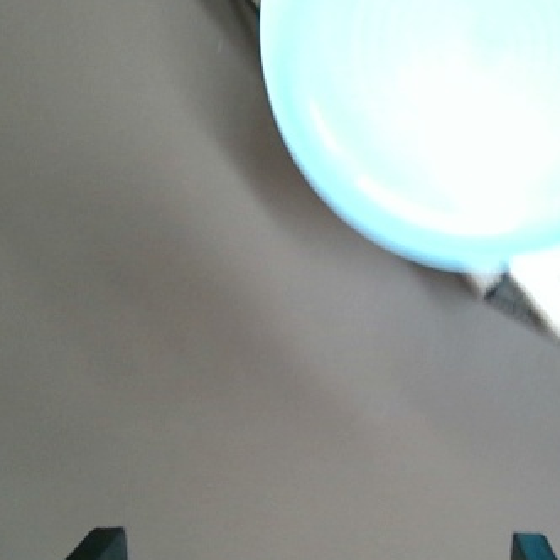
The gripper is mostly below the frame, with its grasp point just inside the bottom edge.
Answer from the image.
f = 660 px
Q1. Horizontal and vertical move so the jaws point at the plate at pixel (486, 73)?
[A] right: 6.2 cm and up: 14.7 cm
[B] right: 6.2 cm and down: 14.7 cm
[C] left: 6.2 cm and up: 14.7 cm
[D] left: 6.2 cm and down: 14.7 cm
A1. A

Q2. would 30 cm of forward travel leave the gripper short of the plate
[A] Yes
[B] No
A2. B

